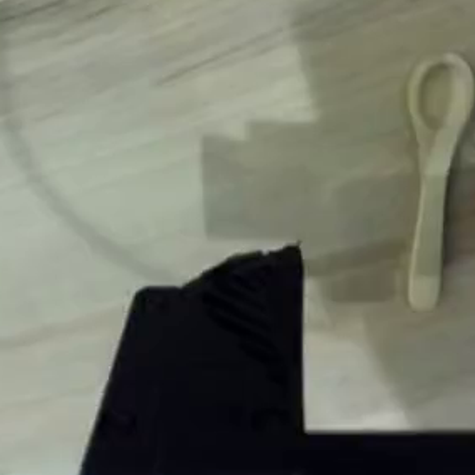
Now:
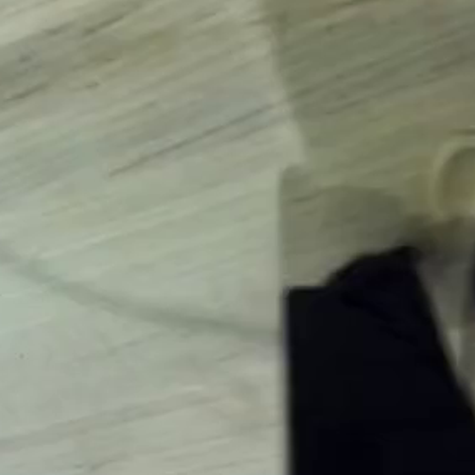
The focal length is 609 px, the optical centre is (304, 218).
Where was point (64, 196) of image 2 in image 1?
[117, 102]
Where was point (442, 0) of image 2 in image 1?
out of view
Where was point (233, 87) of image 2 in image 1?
[254, 12]
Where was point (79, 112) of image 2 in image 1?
[134, 31]
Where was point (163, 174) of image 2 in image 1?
[196, 85]
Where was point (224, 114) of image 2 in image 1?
[246, 34]
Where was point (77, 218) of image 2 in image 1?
[126, 121]
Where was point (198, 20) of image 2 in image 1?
out of view
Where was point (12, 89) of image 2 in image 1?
[84, 10]
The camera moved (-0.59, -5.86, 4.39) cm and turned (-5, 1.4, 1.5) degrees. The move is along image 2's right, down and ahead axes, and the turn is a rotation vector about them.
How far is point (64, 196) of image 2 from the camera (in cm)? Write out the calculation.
Same point in image 1: (117, 102)
Lens distortion: small
With the camera's turn undone = (117, 102) rotated by (5, -1.4, -1.5) degrees = (93, 50)
Parallax in y = 50 - 196 = -146 px
Pixels from centre = 50 - 218 = -168 px
Depth = (focal length × move down - pixels from centre × move ahead) / parallax = (609 × (-5.86) - (-168) × 4.39) / (-146) = (-3568.74 - (-737.52)) / (-146) = -2831.22 / (-146) = 19.4 cm
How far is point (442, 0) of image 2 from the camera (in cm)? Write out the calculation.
Same point in image 1: out of view, so can't triangulate
Depth by eye ≈ 16.8 cm
